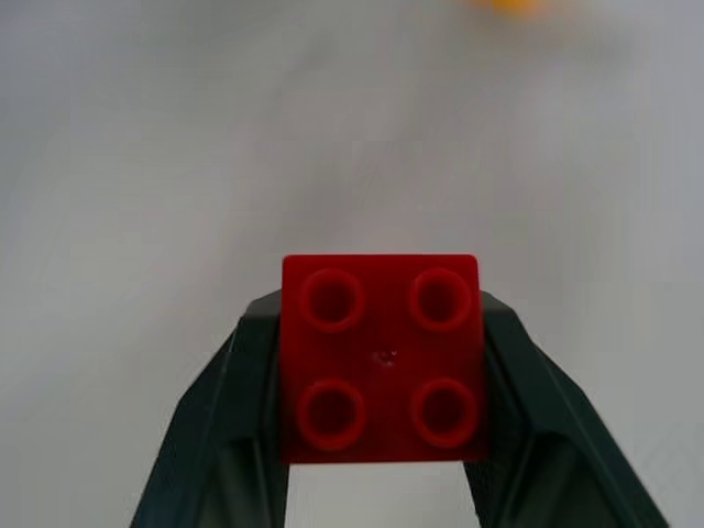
Question: I want to know how far the spot at pixel <430, 396> is from the camera. I need it in centimeters. Answer in a sentence.
Answer: The z-distance from the camera to the spot at pixel <430, 396> is 6.6 cm.

Question: Need depth of the spot at pixel <418, 389> from the camera. I need it in centimeters. Answer in a sentence.
Answer: The camera sees the spot at pixel <418, 389> at a depth of 6.6 cm.

Question: How far into the scene is the spot at pixel <427, 376>, counting from the camera, in centimeters? Answer in a sentence.
Answer: The spot at pixel <427, 376> has a depth from the camera of 6.7 cm.

Question: Distance, the spot at pixel <301, 429> to the spot at pixel <427, 376>, in centimeters? Answer in a sentence.
Answer: As the crow flies, the spot at pixel <301, 429> to the spot at pixel <427, 376> is 2.1 cm.

Question: distance the spot at pixel <504, 318> and the spot at pixel <418, 389>
I need it in centimeters. Answer in a sentence.
Answer: The distance of the spot at pixel <504, 318> from the spot at pixel <418, 389> is about 2.0 cm.

Question: Please compute the straight-line distance between the spot at pixel <430, 396> and the spot at pixel <351, 417>. I need it in centimeters. Answer in a sentence.
Answer: The distance of the spot at pixel <430, 396> from the spot at pixel <351, 417> is about 1.3 cm.

Question: Camera-to-spot at pixel <301, 429> range, in centimeters? Answer in a sentence.
Answer: From the lens, the spot at pixel <301, 429> is about 6.4 cm away.

Question: Guess how far the spot at pixel <340, 337> is from the lens. I need it in centimeters. Answer in a sentence.
Answer: Judging by eye, the spot at pixel <340, 337> is 6.8 cm from the camera.

